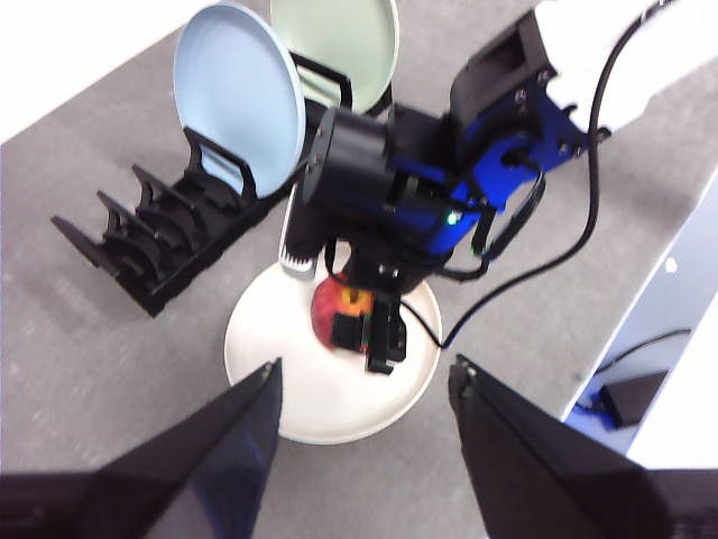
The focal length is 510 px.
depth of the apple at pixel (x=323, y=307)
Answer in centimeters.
approximately 44.9 centimeters
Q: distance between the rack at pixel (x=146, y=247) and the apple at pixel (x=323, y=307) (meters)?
approximately 0.228 meters
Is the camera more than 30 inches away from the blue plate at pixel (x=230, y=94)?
no
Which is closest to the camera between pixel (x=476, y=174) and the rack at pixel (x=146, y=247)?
pixel (x=476, y=174)
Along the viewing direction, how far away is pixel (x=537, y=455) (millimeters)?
approximately 83 millimeters
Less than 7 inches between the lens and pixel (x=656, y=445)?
no
